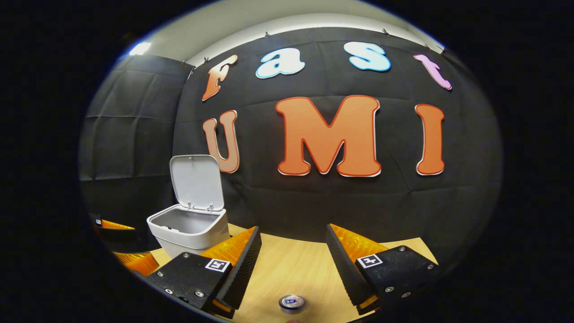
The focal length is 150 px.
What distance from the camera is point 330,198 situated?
0.48 metres

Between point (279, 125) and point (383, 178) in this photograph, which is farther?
point (279, 125)

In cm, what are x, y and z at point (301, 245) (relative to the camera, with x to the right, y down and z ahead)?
(5.9, 40.4, 54.7)

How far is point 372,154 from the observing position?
1.324 ft

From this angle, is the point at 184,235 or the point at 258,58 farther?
the point at 258,58

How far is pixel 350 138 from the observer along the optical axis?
419 millimetres

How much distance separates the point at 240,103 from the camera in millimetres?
562

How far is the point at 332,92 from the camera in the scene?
1.379 feet

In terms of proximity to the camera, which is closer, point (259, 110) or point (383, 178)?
point (383, 178)

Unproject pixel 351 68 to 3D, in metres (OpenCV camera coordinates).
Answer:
(0.239, -0.409, 0.380)

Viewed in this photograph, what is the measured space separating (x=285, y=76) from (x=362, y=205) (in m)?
0.64

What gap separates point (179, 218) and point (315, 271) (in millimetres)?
523

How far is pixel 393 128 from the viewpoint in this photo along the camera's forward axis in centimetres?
36.5

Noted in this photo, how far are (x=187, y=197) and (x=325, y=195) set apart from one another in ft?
1.57

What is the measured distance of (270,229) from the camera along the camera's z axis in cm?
61.5

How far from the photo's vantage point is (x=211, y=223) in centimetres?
39.0

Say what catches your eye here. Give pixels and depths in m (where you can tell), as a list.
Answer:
- pop can (292,303)
- bin (190,231): 0.382 m

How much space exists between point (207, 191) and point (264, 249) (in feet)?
1.22
